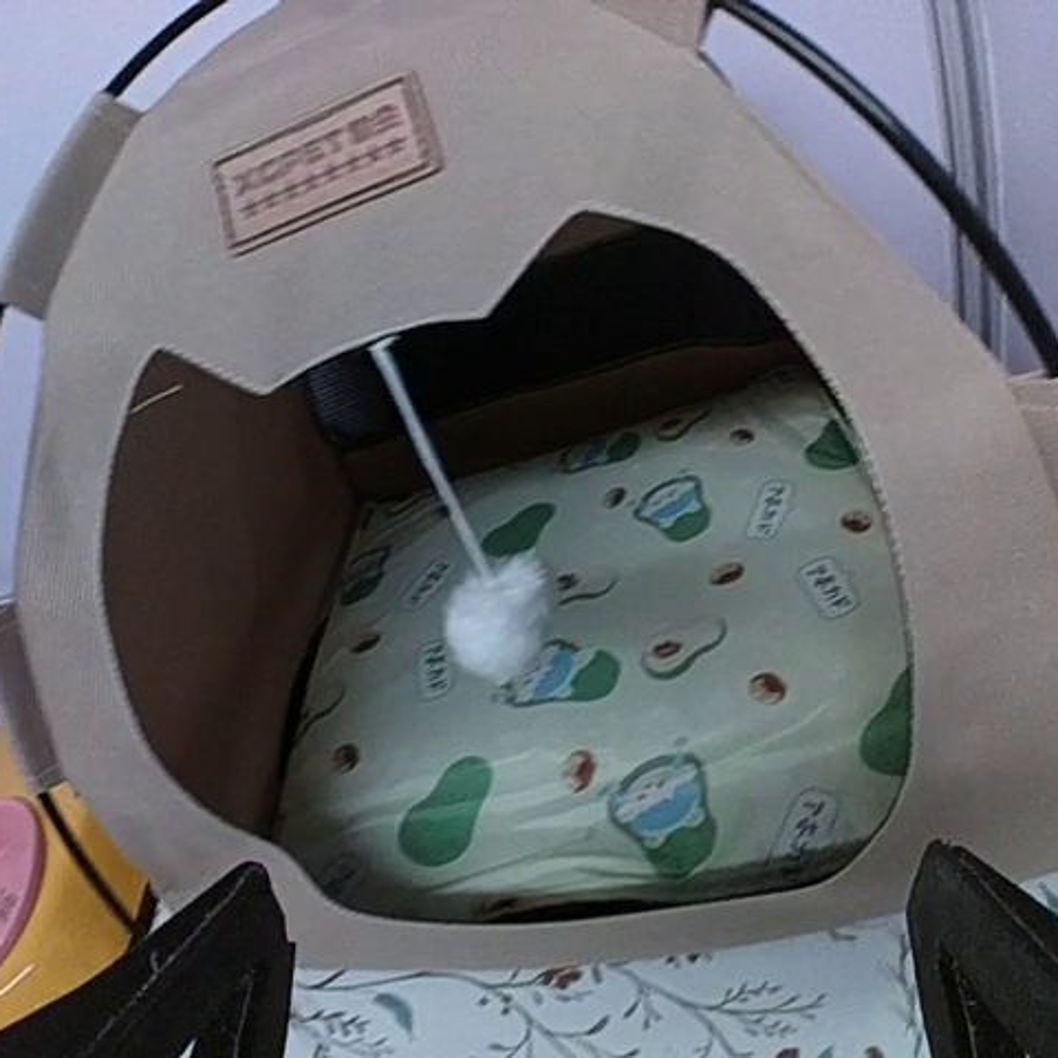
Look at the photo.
Planning a pinch grasp: is the white pom-pom at column 497, row 616 narrower than the 1.5 centimetres finger gap?
=> no
Would you say the brown label at column 371, row 144 or the white pom-pom at column 497, row 616 is farther from the camera?
=> the white pom-pom
